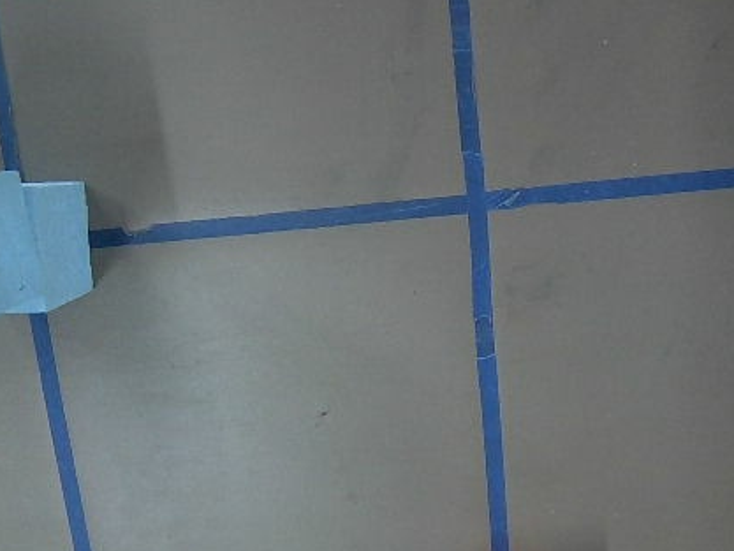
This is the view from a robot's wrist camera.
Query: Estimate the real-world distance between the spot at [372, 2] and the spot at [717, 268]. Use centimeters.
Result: It's about 22.4 cm.
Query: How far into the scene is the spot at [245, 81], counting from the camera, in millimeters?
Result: The spot at [245, 81] sits about 429 mm away.
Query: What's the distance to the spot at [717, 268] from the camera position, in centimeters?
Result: 42.4 cm from the camera.
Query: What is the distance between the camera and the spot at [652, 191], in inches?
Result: Maybe 16.6 in.
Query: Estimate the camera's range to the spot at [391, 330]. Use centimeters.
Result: 44.3 cm from the camera.
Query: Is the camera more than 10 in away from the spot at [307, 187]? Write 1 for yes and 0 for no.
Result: 1
